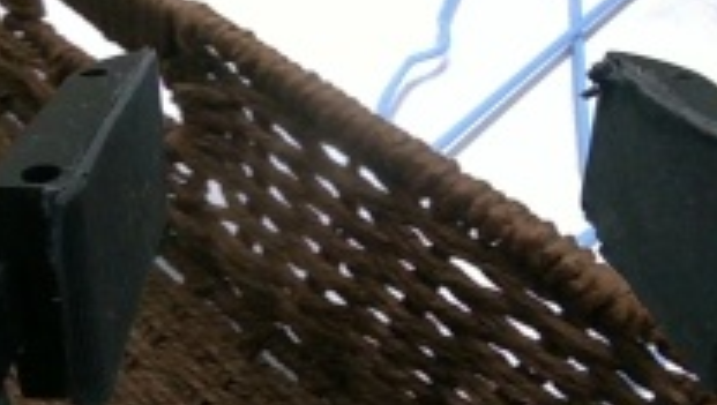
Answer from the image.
* **range to pixel (213,372) (inches):** 9.5
* **range to pixel (202,171) (inches):** 8.4
* **range to pixel (358,84) (inches):** 13.1
* **range to pixel (178,320) (inches):** 9.9
